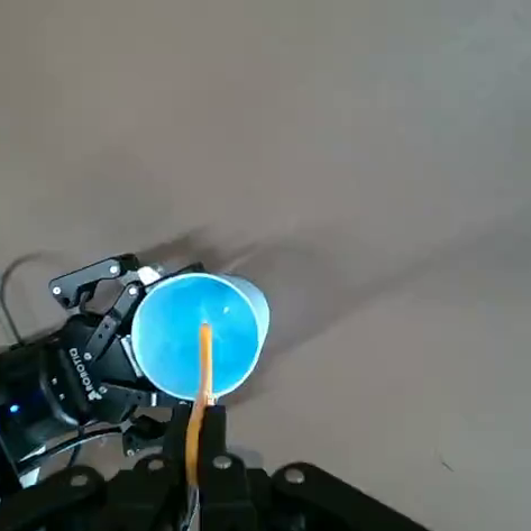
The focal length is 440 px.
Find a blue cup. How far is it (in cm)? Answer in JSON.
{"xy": [170, 317], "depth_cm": 26.5}
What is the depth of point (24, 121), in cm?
36.0
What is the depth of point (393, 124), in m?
0.288
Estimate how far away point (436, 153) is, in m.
0.283
